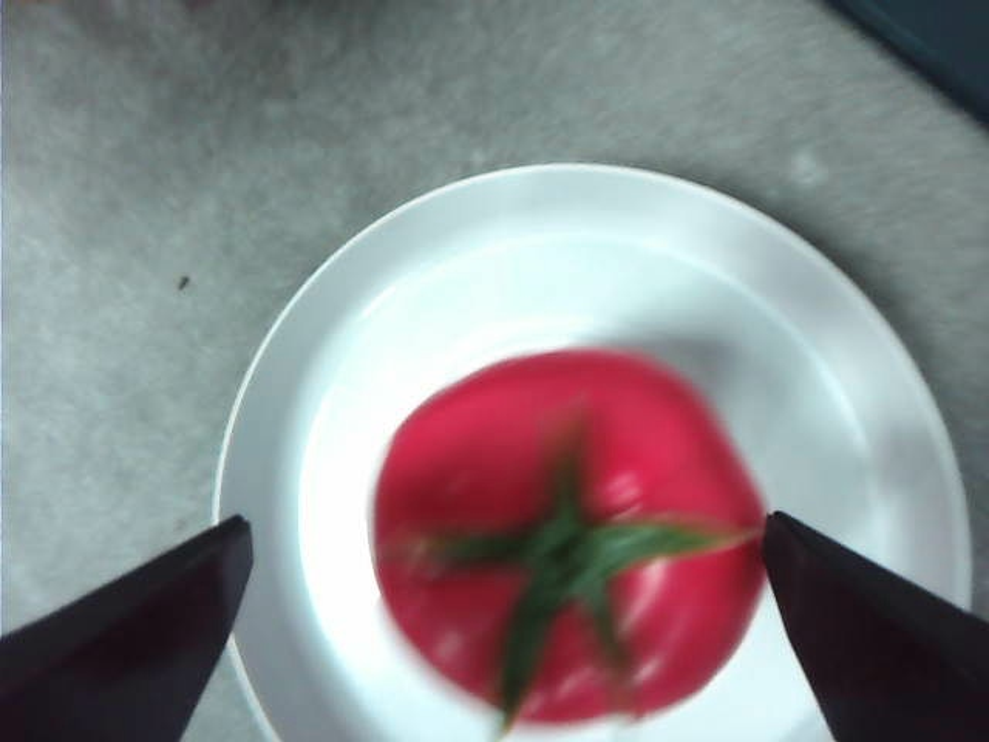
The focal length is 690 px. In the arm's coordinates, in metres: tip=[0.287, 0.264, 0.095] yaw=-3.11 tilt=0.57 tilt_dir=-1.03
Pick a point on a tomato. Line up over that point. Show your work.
Tomato: at (567, 532)
Spot straight below the gripper: (517, 534)
Gap right in the image: about 0.009 m
Gap up in the image: about 0.001 m
Image right, in the arm's axes = (cos(yaw), sin(yaw)) = (cos(-3.11), sin(-3.11)) = (-1.000, -0.032)
Image up, in the arm's axes = (-sin(yaw), cos(yaw)) = (0.032, -1.000)
Move = gap right * image right + gap up * image up = 0.009 * (-1.000, -0.032) + 0.001 * (0.032, -1.000) = (-0.009, -0.001) m
Target = tip + move = (0.287, 0.264) + (-0.009, -0.001) = (0.278, 0.263) m
Length of the move = sqrt((-0.009)^2 + (-0.001)^2) = 0.009 m
Lined up before the move (within 0.02 m)? 0.009 < 0.02, so yes
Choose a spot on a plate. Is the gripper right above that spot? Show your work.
Plate: at (387, 308)
Spot straight below the gripper: (517, 534)
Gap right in the image: about -0.055 m
Gap up in the image: about 0.056 m
Image right, in the arm's axes = (cos(yaw), sin(yaw)) = (cos(-3.11), sin(-3.11)) = (-1.000, -0.032)
Image up, in the arm's axes = (-sin(yaw), cos(yaw)) = (0.032, -1.000)
Move = gap right * image right + gap up * image up = -0.055 * (-1.000, -0.032) + 0.056 * (0.032, -1.000) = (0.057, -0.054) m
Target = tip + move = (0.287, 0.264) + (0.057, -0.054) = (0.344, 0.210) m
Length of the move = sqrt(0.057^2 + (-0.054)^2) = 0.079 m
Lined up (within 0.02 m)? 0.079 >= 0.02, so no
